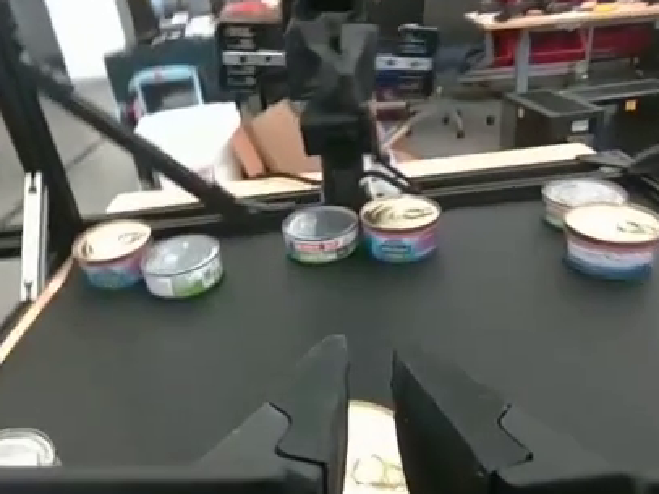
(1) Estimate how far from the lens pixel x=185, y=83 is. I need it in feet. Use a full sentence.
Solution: The depth of pixel x=185, y=83 is 9.0 feet.
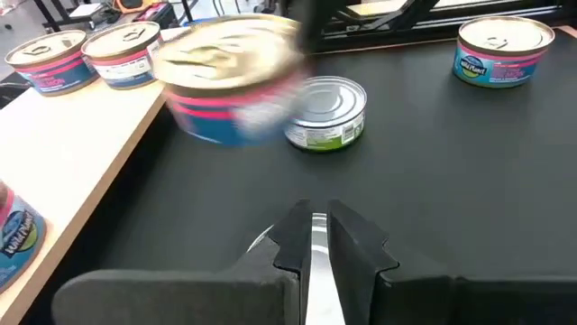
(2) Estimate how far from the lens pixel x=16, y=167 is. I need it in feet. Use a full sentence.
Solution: The depth of pixel x=16, y=167 is 0.8 feet.
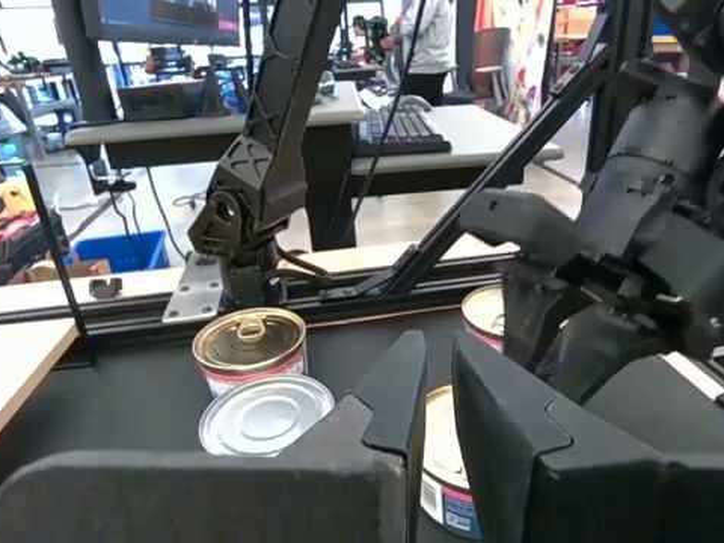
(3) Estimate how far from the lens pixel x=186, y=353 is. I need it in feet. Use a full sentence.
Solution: The depth of pixel x=186, y=353 is 1.5 feet.
